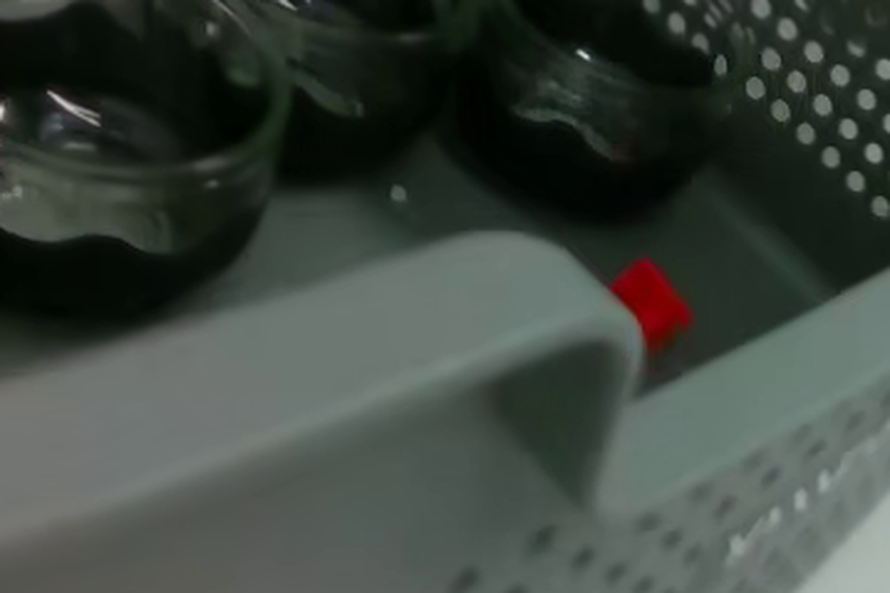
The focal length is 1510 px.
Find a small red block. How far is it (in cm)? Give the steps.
Pixel: (655, 298)
Edges: (630, 263), (673, 338)
Apparent size = sqrt((673 - 630)^2 + (338 - 263)^2) = 86 px
Actual size: about 2.2 cm
Distance from the camera = focal length * actual size / apparent size = 1510 * 2.2 / 86 = 38.6 cm
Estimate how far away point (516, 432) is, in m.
0.12
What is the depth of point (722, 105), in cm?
40.1
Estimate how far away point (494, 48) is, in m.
0.38
